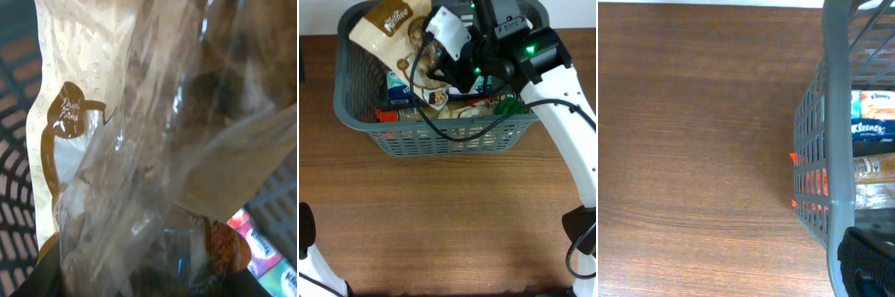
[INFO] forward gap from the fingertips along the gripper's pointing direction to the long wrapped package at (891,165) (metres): 0.269
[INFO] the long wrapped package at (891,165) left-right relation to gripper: right
